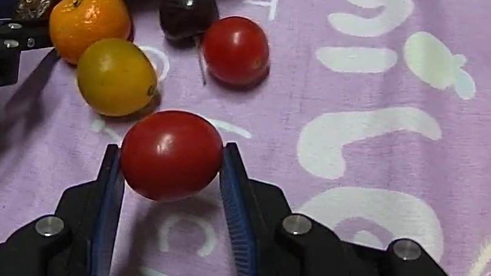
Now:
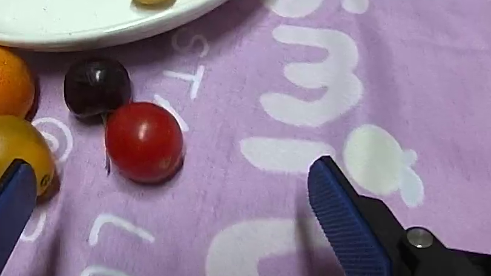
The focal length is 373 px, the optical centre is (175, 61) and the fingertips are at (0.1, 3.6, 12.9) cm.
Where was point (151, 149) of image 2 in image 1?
[244, 52]
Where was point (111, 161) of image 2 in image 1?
[206, 73]
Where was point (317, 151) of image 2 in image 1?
[381, 55]
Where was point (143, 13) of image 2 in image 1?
out of view
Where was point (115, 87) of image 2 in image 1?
[205, 10]
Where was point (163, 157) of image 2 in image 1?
[254, 58]
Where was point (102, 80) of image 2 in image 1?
[193, 5]
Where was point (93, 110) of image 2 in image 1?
[186, 32]
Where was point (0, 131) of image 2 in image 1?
[108, 48]
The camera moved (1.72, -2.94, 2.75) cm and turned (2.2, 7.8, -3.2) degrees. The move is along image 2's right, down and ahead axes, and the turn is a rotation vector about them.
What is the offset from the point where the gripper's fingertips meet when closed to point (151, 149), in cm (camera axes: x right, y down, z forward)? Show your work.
Match in image 1: (244, 52)
Lens distortion: small
Corrected for the turn = (244, 52) rotated by (-2.2, -7.8, 3.2) degrees = (192, 69)
Shift in y = 69 - 149 = -80 px
Pixels from centre = 69 - 61 = 8 px
Depth = (focal length * move down - pixels from centre * move ahead) / shift = (373 * (-2.94) - 8 * 2.75) / (-80) = (-1096.62 - 22) / (-80) = -1118.62 / (-80) = 14.0 cm
Right of the camera = (x - centre x) * depth / focal length = (151 - 175) * 14.0 / 373 = -0.9 cm
Down from the camera = (y - centre y) * depth / focal length = (149 - 61) * 14.0 / 373 = 3.3 cm
From the fingertips = (right, down, depth) - fingertips = (-0.9, 3.3, 14.0) - (0.1, 3.6, 12.9) = (-1.0, -0.3, 1.1) cm
Would closing now pinch that exact spot? maybe
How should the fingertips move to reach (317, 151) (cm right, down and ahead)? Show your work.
Match in image 1: (381, 55)
Lens distortion: too large to triangulate
Depth ~ 14.6 cm
Right of the camera ~ 6.0 cm
Down from the camera ~ 3.8 cm
From the fingertips = (right, down, depth) - fingertips = (6.0, 3.8, 14.6) - (0.1, 3.6, 12.9) = (5.9, 0.2, 1.7) cm
Would closing now pinch that exact spot? no
